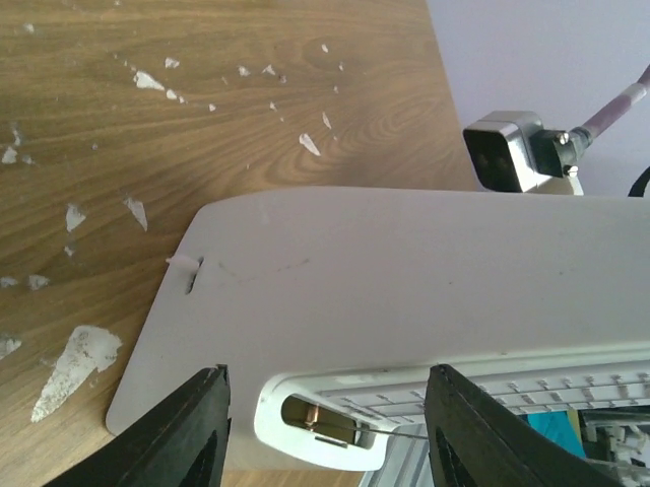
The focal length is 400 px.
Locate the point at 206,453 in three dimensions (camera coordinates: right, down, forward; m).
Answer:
(-0.024, 0.042, 0.081)

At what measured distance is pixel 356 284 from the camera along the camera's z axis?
0.393ft

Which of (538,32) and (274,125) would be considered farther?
(538,32)

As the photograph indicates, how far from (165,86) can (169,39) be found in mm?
25

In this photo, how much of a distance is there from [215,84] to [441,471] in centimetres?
19.6

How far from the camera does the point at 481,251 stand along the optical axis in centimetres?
11.4

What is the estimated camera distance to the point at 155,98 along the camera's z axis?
17.4cm

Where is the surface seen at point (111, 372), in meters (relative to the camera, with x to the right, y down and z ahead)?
(-0.076, 0.045, 0.142)

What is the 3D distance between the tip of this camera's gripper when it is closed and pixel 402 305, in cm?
3.1

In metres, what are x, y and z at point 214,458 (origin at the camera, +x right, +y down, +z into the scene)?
(-0.023, 0.044, 0.083)

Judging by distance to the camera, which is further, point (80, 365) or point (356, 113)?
point (356, 113)

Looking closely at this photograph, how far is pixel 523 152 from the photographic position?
208mm

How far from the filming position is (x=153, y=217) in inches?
6.49

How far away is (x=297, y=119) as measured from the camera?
0.849ft

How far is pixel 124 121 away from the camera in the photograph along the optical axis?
0.525ft

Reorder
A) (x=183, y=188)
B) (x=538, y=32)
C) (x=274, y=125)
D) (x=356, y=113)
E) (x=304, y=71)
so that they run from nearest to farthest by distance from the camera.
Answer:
(x=183, y=188) < (x=274, y=125) < (x=304, y=71) < (x=356, y=113) < (x=538, y=32)

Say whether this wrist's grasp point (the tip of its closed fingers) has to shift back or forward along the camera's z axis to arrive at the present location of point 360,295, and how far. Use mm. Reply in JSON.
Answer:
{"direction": "forward", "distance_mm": 22}

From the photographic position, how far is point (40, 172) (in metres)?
0.13

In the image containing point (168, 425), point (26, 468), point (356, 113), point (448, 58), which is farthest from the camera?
point (448, 58)

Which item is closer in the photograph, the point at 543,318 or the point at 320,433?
the point at 543,318

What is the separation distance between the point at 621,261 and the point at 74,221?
17.0cm

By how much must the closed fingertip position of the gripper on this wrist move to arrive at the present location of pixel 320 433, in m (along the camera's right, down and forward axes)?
(-0.002, 0.025, 0.031)

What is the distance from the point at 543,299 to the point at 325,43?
0.889ft

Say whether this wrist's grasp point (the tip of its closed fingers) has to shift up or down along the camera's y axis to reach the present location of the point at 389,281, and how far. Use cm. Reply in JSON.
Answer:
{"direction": "up", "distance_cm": 2.4}

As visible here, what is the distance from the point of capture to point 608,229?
11.1 centimetres

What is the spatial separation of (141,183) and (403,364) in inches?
4.99

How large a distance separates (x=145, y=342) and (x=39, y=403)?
0.117ft
